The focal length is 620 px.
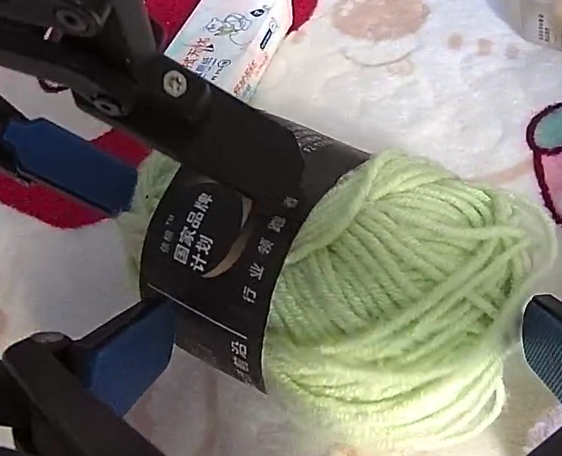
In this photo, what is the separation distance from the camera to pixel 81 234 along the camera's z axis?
0.249 m

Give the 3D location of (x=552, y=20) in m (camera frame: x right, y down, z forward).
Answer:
(0.117, -0.089, 0.242)

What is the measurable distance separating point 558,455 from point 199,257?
10.9 cm

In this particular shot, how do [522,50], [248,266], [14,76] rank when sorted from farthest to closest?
1. [14,76]
2. [522,50]
3. [248,266]

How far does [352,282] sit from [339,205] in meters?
0.018

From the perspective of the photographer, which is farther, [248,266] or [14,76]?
[14,76]

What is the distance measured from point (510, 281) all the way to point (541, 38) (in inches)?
6.60

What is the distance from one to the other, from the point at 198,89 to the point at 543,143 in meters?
0.151

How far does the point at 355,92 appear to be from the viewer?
261 millimetres

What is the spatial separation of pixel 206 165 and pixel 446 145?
0.129 meters

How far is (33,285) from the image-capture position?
237 mm

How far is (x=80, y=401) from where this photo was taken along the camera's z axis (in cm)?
7.7

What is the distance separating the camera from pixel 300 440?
0.183 metres

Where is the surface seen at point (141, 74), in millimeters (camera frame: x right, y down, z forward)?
(-27, -29, 115)

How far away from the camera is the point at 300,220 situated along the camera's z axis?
147 mm

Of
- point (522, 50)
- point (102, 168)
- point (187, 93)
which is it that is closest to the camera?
point (187, 93)

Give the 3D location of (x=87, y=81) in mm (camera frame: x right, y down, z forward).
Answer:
(-36, -26, 111)

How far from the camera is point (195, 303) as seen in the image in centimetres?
15.5

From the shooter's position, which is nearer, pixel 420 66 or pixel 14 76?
pixel 420 66

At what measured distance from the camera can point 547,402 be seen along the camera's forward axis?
0.169 m

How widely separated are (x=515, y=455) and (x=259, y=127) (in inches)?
4.60

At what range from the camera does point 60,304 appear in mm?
230
